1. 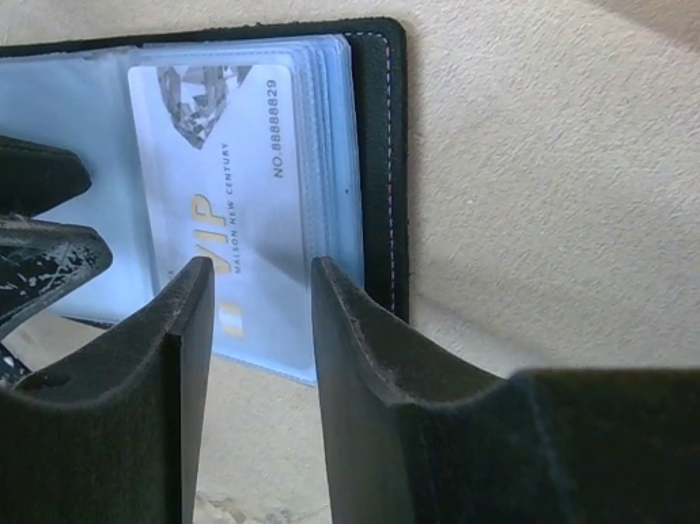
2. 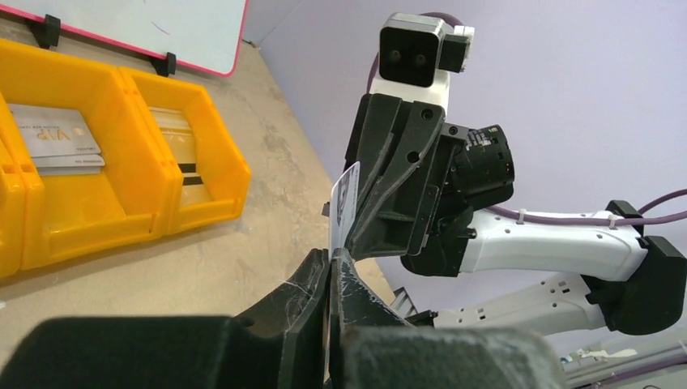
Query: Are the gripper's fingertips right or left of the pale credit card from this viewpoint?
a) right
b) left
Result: a)
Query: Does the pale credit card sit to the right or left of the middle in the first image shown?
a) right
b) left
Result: b)
